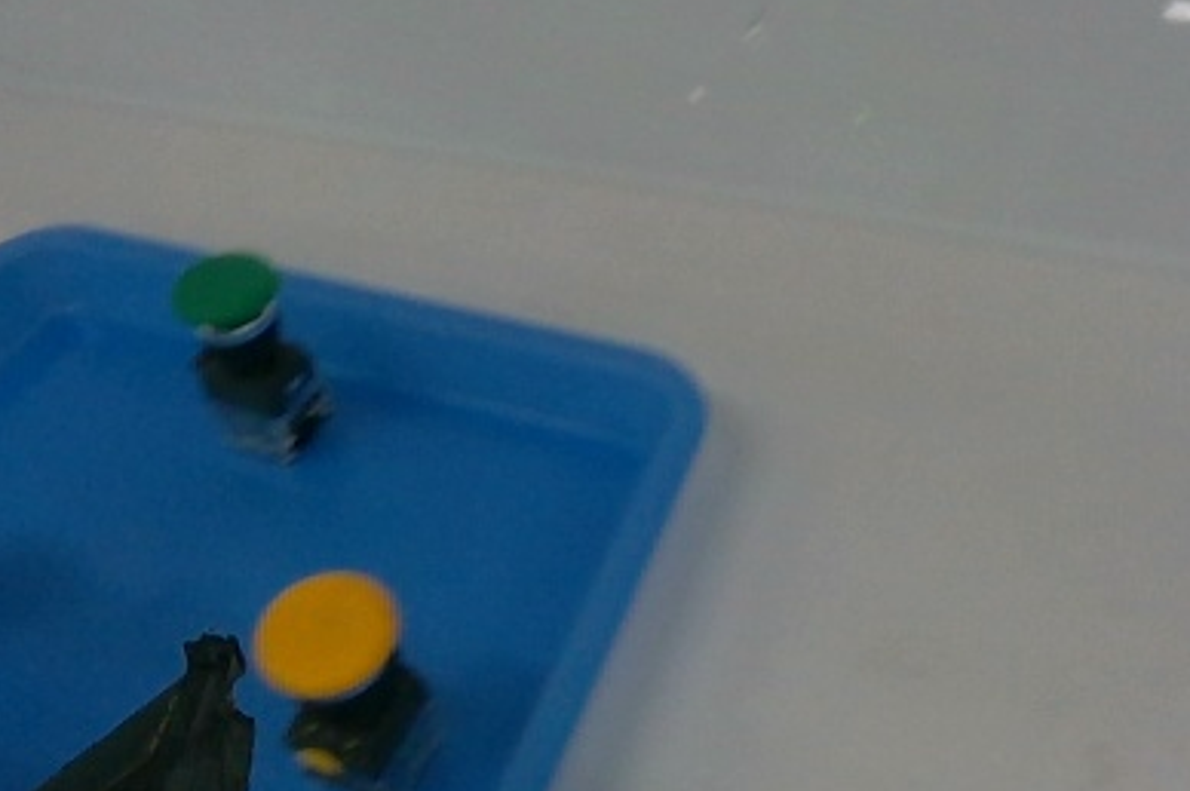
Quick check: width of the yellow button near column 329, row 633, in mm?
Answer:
38
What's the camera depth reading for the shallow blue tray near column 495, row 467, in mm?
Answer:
463
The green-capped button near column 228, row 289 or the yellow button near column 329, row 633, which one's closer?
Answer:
yellow button
